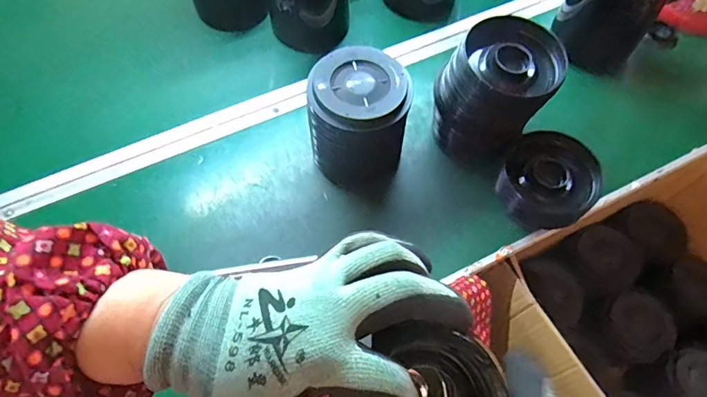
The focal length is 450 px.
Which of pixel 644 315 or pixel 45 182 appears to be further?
pixel 644 315

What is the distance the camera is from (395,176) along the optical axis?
63.5 centimetres

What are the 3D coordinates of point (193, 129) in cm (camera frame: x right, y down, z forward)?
(-23.5, -10.1, 65.6)

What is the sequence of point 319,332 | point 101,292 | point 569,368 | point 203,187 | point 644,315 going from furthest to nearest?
point 644,315
point 203,187
point 569,368
point 101,292
point 319,332

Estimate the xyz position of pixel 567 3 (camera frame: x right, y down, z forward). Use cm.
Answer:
(33.1, -30.1, 69.1)

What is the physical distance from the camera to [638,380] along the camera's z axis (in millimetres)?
807

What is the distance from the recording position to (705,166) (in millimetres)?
765

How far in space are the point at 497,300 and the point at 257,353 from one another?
0.470m

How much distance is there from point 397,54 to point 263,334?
60.1 cm

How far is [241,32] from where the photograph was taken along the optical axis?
0.755 metres

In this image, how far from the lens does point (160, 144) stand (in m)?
0.645

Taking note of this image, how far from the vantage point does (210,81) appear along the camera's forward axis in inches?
29.78

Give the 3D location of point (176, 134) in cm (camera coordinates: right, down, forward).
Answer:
(-25.8, -9.3, 65.1)

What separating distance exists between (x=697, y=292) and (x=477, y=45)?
670 millimetres

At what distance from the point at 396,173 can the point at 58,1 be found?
694mm

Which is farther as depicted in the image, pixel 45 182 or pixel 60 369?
pixel 45 182

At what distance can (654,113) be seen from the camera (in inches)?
26.91

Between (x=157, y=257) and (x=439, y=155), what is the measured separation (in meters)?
0.449

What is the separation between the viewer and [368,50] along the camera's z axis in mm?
544

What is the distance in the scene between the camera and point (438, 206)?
0.626 metres

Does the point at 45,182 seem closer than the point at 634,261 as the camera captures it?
Yes

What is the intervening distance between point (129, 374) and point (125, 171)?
0.467m

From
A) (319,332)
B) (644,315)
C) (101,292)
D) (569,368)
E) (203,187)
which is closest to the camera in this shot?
(319,332)
